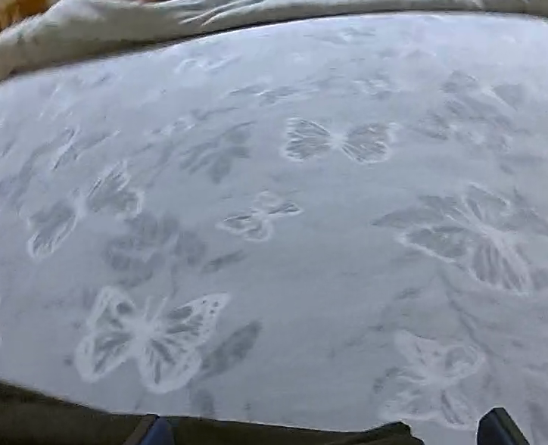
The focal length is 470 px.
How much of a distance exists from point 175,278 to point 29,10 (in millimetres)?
2048

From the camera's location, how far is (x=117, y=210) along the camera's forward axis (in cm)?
44.4

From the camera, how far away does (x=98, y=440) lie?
230 mm

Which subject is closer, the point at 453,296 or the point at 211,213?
the point at 453,296

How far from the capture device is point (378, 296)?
305 millimetres

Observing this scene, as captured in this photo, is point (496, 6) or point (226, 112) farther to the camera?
point (496, 6)

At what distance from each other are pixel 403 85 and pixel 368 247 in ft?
1.13

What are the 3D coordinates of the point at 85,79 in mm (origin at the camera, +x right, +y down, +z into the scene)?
(-388, -301, 877)

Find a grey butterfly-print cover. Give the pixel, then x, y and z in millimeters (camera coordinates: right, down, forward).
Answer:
(398, 219), at (100, -3, 367)

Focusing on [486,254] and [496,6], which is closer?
[486,254]

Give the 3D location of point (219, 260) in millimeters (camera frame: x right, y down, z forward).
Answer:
(-42, 29, 360)

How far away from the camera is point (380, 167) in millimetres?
433

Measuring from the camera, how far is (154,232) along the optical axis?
404mm

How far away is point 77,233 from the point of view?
427 millimetres

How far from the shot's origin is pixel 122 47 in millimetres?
1042

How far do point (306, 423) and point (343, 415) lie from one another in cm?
2.1

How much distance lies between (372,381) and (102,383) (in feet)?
0.57

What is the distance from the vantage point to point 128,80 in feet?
2.63
